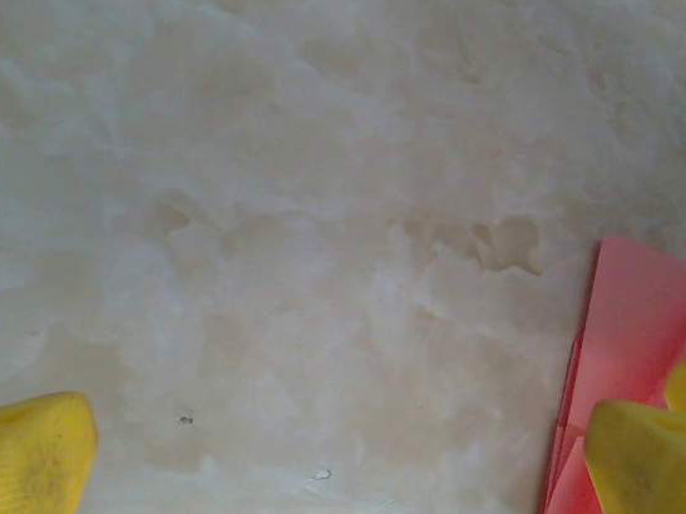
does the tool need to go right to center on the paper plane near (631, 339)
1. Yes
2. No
1. Yes
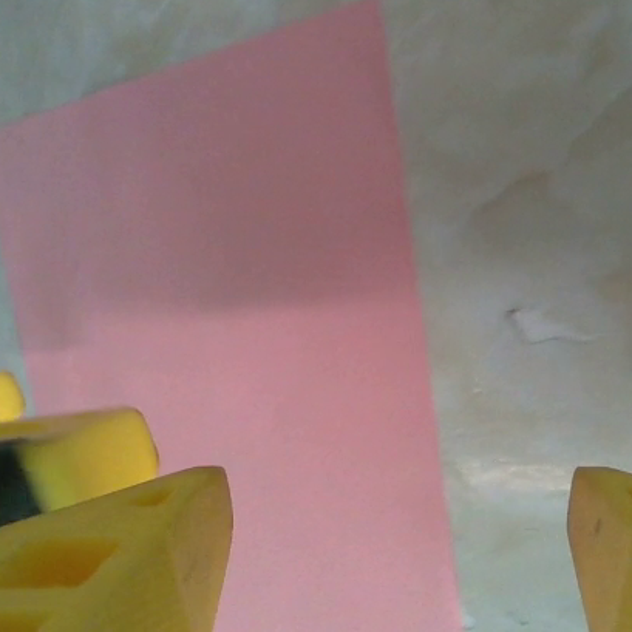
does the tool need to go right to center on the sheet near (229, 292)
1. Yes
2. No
2. No
